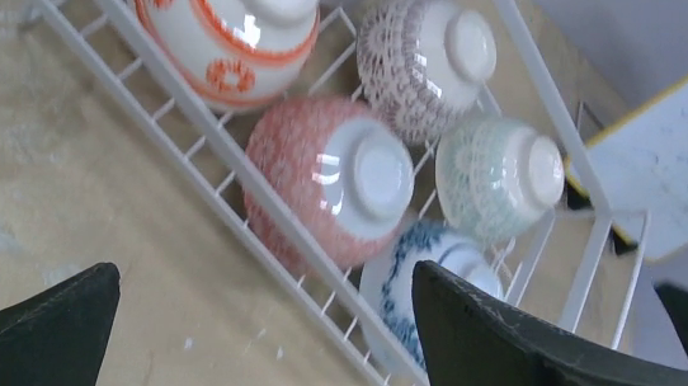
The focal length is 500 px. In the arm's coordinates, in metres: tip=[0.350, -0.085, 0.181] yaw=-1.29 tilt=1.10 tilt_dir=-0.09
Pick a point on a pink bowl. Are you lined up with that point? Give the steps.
Pink bowl: at (330, 179)
Going straight down, the gripper lands at: (102, 268)
Error right in the picture: about 0.088 m
Error up in the picture: about 0.048 m
Picture right, in the arm's axes = (cos(yaw), sin(yaw)) = (cos(-1.29), sin(-1.29)) = (0.277, -0.961)
Picture up, in the arm's axes = (-sin(yaw), cos(yaw)) = (0.961, 0.277)
Move = error right * picture right + error up * picture up = 0.088 * (0.277, -0.961) + 0.048 * (0.961, 0.277) = (0.071, -0.071) m
Goal = tip + move = (0.350, -0.085) + (0.071, -0.071) = (0.421, -0.156) m
Length of the move = sqrt(0.071^2 + (-0.071)^2) = 0.100 m
Lined up (within 0.02 m)? 0.100 >= 0.02, so no
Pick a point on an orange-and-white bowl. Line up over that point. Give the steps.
Orange-and-white bowl: at (229, 1)
Going straight down, the gripper lands at: (102, 268)
Error right in the picture: about 0.022 m
Error up in the picture: about 0.126 m
Picture right, in the arm's axes = (cos(yaw), sin(yaw)) = (cos(-1.29), sin(-1.29)) = (0.277, -0.961)
Picture up, in the arm's axes = (-sin(yaw), cos(yaw)) = (0.961, 0.277)
Move = error right * picture right + error up * picture up = 0.022 * (0.277, -0.961) + 0.126 * (0.961, 0.277) = (0.127, 0.014) m
Goal = tip + move = (0.350, -0.085) + (0.127, 0.014) = (0.477, -0.071) m
Length of the move = sqrt(0.127^2 + 0.014^2) = 0.128 m
Already lined up (within 0.02 m)? 0.128 >= 0.02, so no
